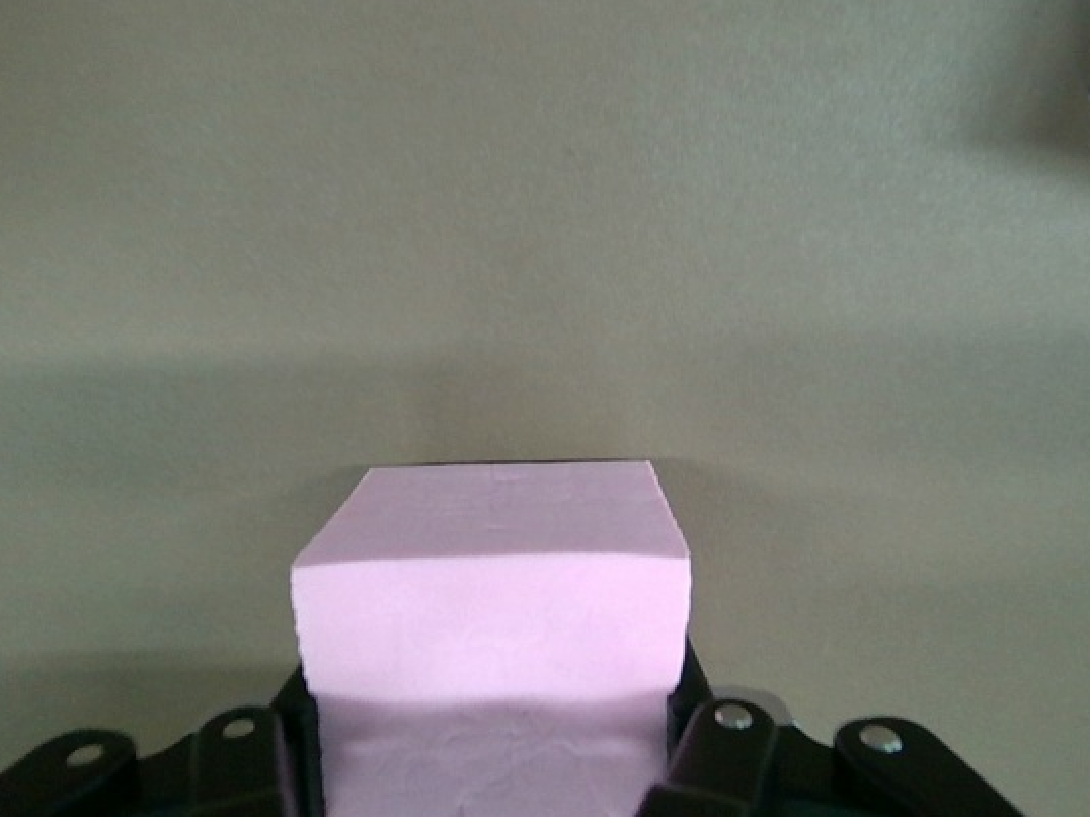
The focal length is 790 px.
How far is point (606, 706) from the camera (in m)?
0.120
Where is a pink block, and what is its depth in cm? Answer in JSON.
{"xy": [493, 613], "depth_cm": 11.6}
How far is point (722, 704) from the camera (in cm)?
11.7
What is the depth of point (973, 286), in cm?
18.3
